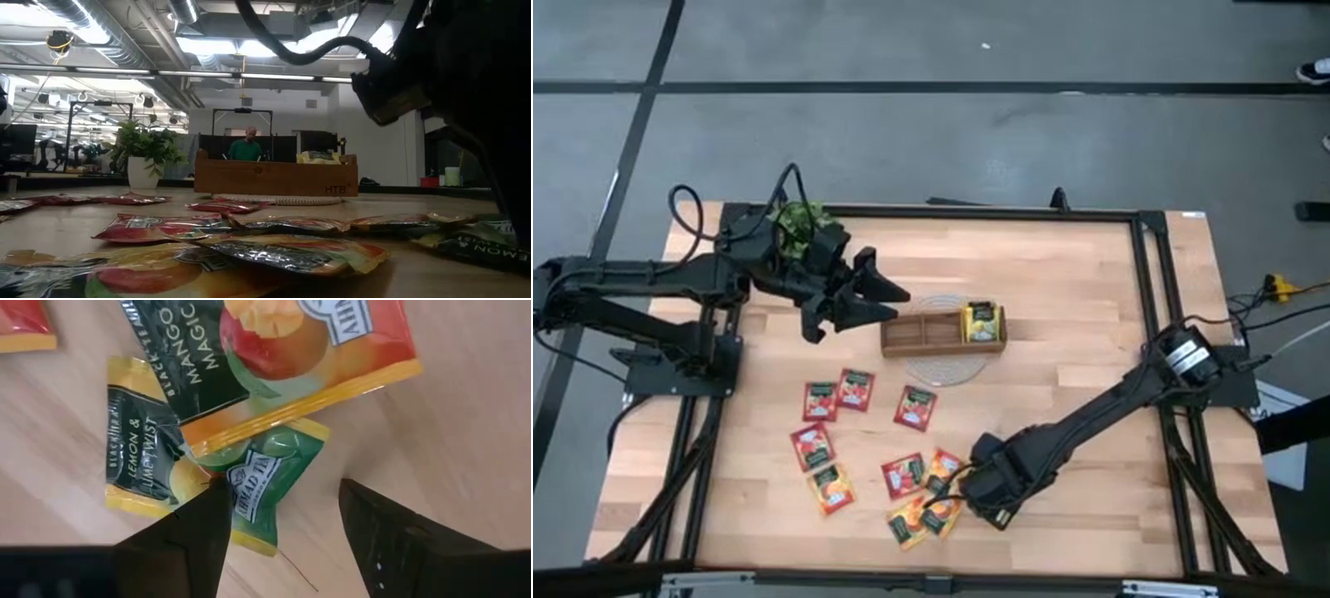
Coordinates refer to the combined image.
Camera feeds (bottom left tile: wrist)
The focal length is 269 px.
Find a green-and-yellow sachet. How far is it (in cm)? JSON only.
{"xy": [265, 484], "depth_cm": 9.4}
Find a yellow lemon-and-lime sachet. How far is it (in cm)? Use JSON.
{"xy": [136, 457], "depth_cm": 9.7}
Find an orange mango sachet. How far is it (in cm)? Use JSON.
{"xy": [289, 357], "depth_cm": 8.0}
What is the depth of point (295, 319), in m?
0.076
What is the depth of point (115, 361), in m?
0.088
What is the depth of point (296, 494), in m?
0.110
